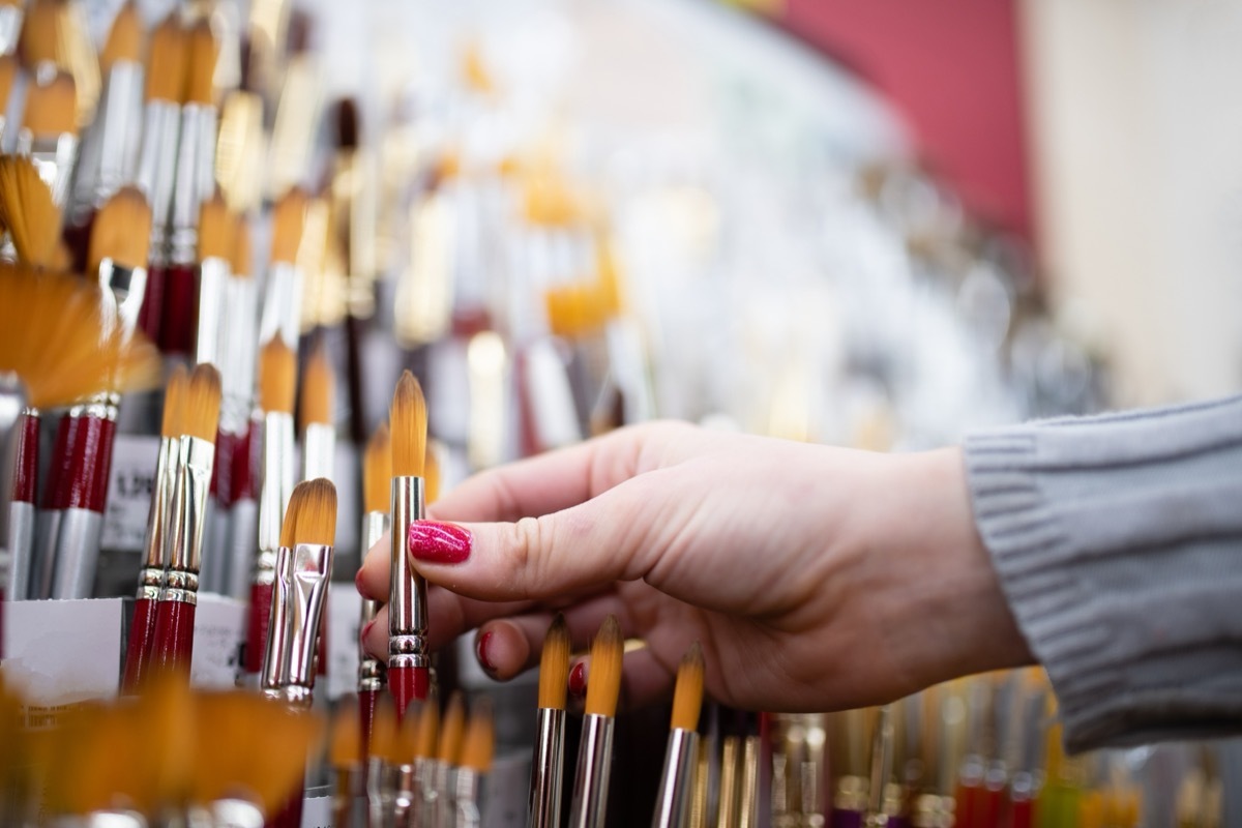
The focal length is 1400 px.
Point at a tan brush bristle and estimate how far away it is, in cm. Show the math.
Pixel: (409, 427)
Edge pixels: (408, 372), (409, 475)
Span in pixels = sqrt((409 - 408)^2 + (475 - 372)^2) = 103 px
Actual span: about 2.7 cm
Distance from the camera = focal length * actual span / span in pixels = 1400 * 2.7 / 103 = 36.7 cm
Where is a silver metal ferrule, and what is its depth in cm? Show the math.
Pixel: (406, 581)
Edge pixels: (404, 477), (409, 666)
Span in pixels = sqrt((409 - 404)^2 + (666 - 477)^2) = 189 px
Actual span: about 4.8 cm
Distance from the camera = focal length * actual span / span in pixels = 1400 * 4.8 / 189 = 35.6 cm
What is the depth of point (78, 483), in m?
0.369
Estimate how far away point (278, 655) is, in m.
0.348
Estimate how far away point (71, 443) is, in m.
0.371
